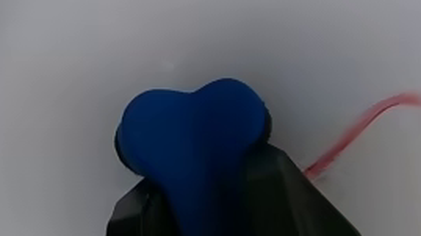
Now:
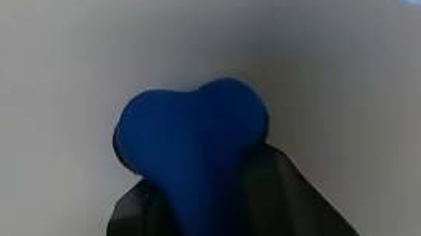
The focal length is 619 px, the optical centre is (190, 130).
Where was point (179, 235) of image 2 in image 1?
on the gripper
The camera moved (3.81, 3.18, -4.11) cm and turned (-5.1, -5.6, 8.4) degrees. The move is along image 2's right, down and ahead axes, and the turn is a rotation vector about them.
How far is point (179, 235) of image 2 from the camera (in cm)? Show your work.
Match in image 1: it moves with the camera, so can't triangulate
Estimated depth ≈ 11.3 cm
